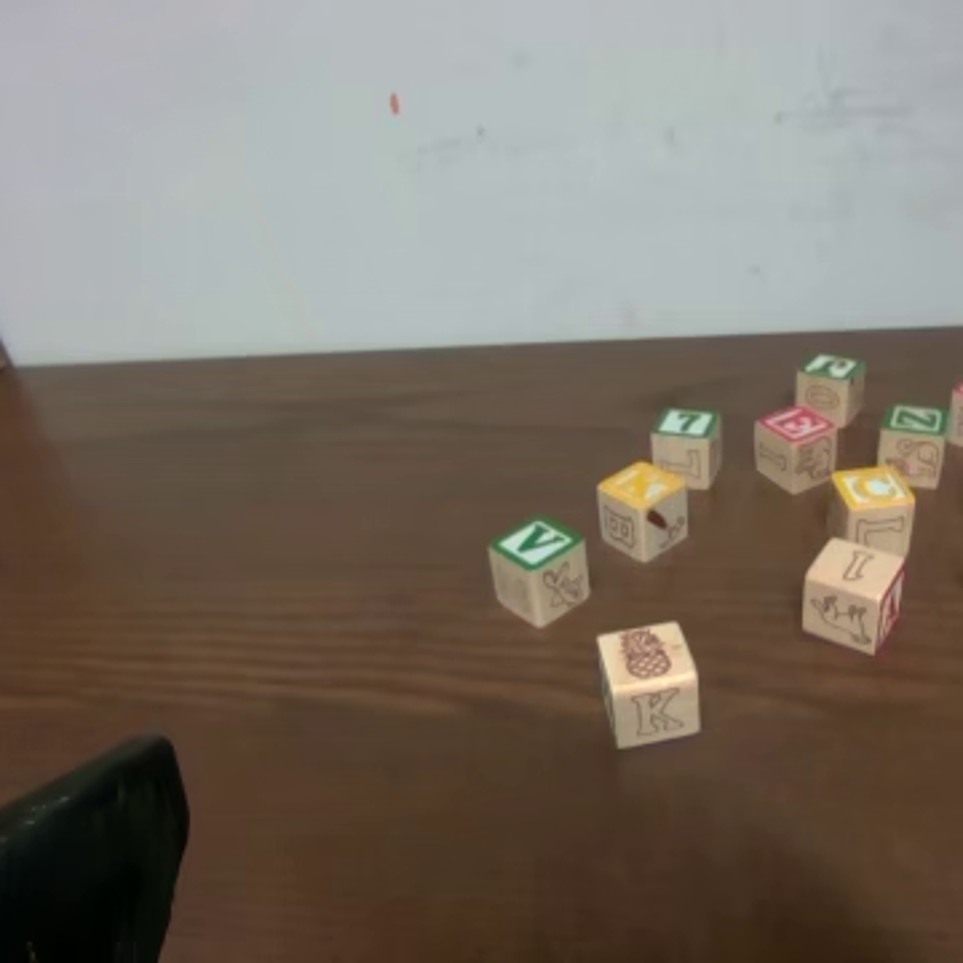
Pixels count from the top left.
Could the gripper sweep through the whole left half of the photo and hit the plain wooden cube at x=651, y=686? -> No
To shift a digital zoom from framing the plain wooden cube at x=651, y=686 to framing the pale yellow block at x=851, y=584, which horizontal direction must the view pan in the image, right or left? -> Right
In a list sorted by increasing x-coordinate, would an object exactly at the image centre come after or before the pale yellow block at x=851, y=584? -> Before
